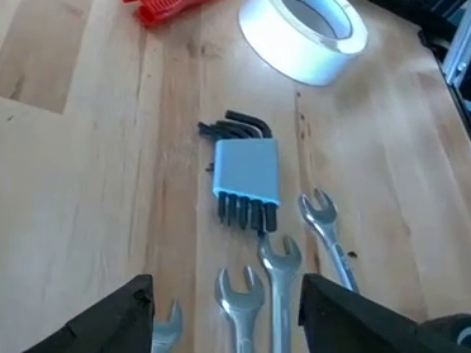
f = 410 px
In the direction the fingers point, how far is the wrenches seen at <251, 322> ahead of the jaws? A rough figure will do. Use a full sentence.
Projected onto the approach axis, the distance from the fingertips to the wrenches seen at <251, 322> comes to 9 cm.

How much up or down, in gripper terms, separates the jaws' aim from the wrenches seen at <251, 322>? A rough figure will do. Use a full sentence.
In the gripper's frame, the wrenches seen at <251, 322> sits relative to its pointing line, up or down, at 7 cm down.

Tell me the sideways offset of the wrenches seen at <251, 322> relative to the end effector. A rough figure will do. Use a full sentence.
The off-center distance of the wrenches seen at <251, 322> from the gripper centerline is 2 cm to the right.

